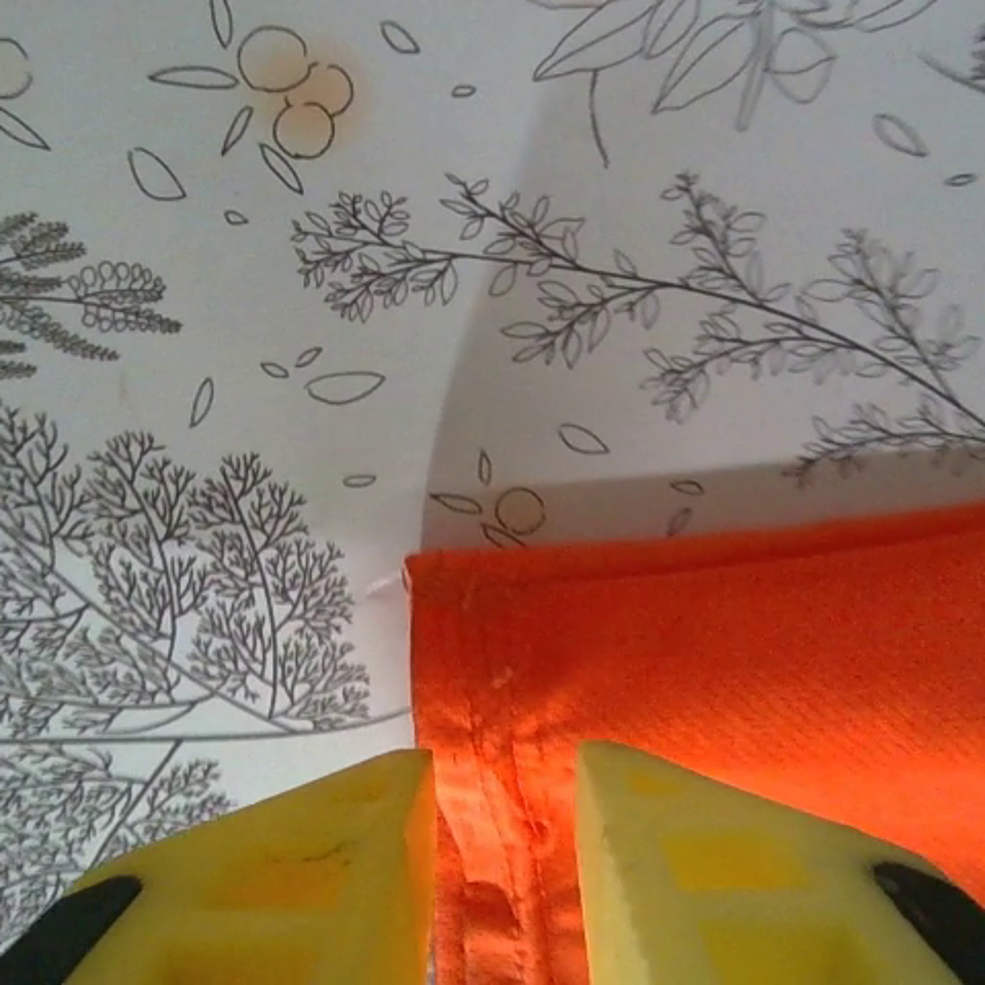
Q1. Along the direction of approach, how far does the t-shirt at pixel column 813, row 657 lie ahead of the tips?
(A) 4.5 cm
(B) 2.6 cm
A1. (B)

Q2. Is the target, the t-shirt at pixel column 813, row 657, left or right of where the fingers are?
(A) right
(B) left
A2. (A)

